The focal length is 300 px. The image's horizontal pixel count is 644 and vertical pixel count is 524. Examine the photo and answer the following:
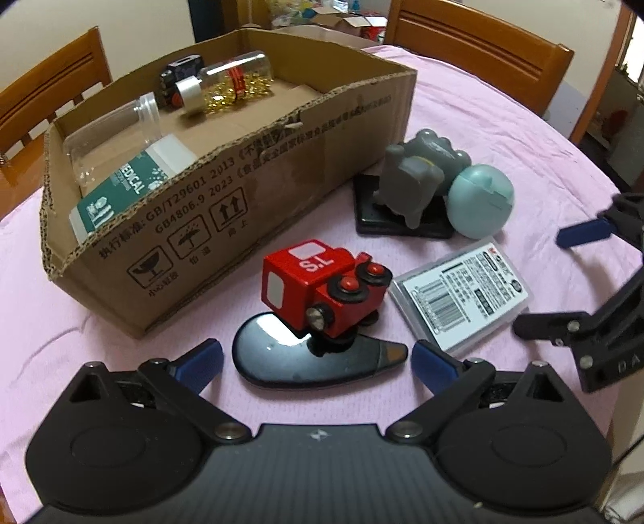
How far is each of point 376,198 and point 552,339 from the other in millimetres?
139

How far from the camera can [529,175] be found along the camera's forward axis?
0.238 metres

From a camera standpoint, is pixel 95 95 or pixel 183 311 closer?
pixel 183 311

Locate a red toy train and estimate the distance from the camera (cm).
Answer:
(322,282), 13.0 cm

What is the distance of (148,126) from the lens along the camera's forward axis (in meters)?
0.190

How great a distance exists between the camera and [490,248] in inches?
6.89

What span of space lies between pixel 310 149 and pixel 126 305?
12.6 centimetres

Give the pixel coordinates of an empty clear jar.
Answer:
(109, 137)

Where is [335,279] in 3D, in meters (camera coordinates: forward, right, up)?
(0.131, 0.007, -0.004)

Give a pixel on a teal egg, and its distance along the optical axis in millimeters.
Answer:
(481, 202), 161 millimeters

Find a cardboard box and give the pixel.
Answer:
(258, 194)

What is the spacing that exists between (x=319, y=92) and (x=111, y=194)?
21.8 centimetres

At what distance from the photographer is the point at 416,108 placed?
0.285m

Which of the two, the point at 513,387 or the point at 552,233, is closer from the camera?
the point at 513,387

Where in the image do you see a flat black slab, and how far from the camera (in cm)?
(378, 214), 19.0 cm

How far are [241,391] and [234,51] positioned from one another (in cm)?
36.5

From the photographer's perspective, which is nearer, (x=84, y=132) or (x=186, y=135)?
(x=84, y=132)

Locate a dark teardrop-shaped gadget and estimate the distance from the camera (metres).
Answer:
(298, 363), 0.136 metres

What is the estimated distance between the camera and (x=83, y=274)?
96 millimetres

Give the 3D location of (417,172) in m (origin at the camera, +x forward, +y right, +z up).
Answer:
(0.156, 0.056, 0.055)

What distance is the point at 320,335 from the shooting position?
0.142 meters

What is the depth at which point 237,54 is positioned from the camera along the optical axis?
0.292m

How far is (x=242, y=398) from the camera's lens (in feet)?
0.452
